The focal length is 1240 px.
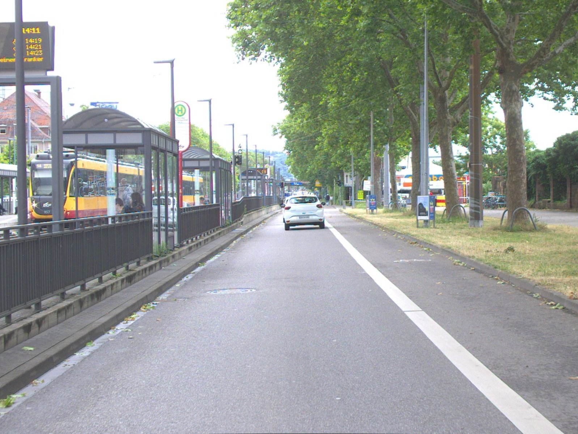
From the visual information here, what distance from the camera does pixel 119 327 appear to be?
14.7 m

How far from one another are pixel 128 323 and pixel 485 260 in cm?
970

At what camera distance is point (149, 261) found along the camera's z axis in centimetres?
2222

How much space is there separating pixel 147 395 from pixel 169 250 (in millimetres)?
15233

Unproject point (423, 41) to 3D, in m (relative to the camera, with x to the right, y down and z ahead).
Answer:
(5.69, -7.37, 52.42)

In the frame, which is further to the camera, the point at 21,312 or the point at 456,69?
the point at 456,69

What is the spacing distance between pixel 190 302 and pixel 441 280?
14.8 feet

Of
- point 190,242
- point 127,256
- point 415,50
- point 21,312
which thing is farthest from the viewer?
point 415,50

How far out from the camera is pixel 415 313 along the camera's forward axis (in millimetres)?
15176

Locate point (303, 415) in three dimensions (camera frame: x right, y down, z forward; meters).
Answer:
(0.10, 1.36, 8.57)

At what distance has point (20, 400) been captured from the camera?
923 centimetres

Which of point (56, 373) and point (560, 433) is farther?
point (56, 373)

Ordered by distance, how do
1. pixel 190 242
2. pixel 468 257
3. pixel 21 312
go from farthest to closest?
pixel 190 242, pixel 468 257, pixel 21 312

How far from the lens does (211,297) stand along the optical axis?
18.7 meters

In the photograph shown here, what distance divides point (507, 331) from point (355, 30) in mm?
36658

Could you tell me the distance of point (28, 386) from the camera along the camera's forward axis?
9942 mm

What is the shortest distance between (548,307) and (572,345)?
354 cm

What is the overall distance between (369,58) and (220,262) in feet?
101

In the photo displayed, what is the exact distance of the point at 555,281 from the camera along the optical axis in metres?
17.4

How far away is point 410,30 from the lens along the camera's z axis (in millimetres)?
52042

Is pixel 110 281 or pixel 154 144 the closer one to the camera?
pixel 110 281

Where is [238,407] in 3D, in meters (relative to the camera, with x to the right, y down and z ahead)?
(-0.36, 1.35, 8.87)

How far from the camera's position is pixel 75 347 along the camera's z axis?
1193 cm
